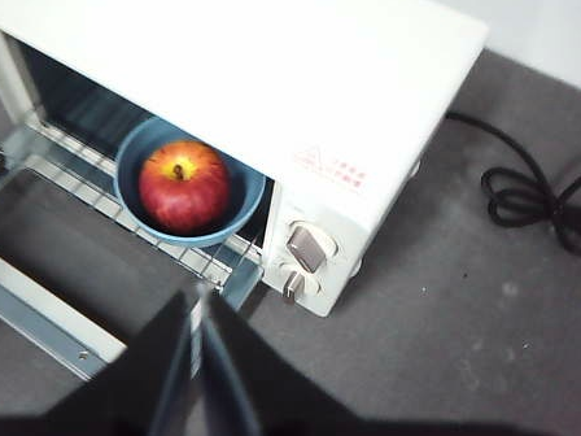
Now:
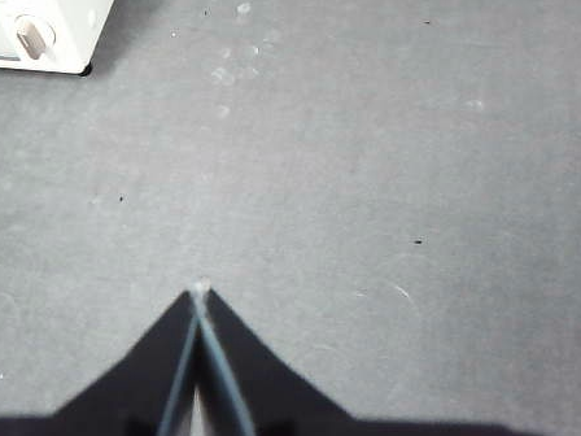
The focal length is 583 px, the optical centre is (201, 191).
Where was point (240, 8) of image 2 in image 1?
[506, 287]
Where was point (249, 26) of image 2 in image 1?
[511, 317]
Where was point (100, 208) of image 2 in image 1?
out of view
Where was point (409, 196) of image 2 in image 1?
out of view
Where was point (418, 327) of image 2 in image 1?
out of view
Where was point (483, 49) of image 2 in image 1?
out of view
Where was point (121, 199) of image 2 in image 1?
out of view
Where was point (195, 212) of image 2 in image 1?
out of view
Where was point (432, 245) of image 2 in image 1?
out of view
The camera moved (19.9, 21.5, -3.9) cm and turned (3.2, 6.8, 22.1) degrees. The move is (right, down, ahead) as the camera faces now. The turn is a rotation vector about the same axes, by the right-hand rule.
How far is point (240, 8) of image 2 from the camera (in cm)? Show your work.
In image 1: (506, 287)
Lens distortion: small
Without the rotation = (506, 287) rotated by (-3.2, -6.8, -22.1) degrees = (444, 210)
Shift in x = 444 - 240 = 204 px
Pixels from centre = 444 - 201 = 243 px
Depth = (focal length * move right - pixels from centre * move ahead) / shift = (583 * 19.9 - 243 * (-3.9)) / 204 = (11601.7 - (-947.7)) / 204 = 12549.4 / 204 = 61.5 cm
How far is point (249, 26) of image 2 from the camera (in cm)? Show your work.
In image 1: (511, 317)
Lens distortion: small
Without the rotation = (511, 317) rotated by (-3.2, -6.8, -22.1) degrees = (459, 235)
Shift in x = 459 - 249 = 210 px
Pixels from centre = 459 - 201 = 258 px
Depth = (focal length * move right - pixels from centre * move ahead) / shift = (583 * 19.9 - 258 * (-3.9)) / 210 = (11601.7 - (-1006.2)) / 210 = 12607.9 / 210 = 60.0 cm
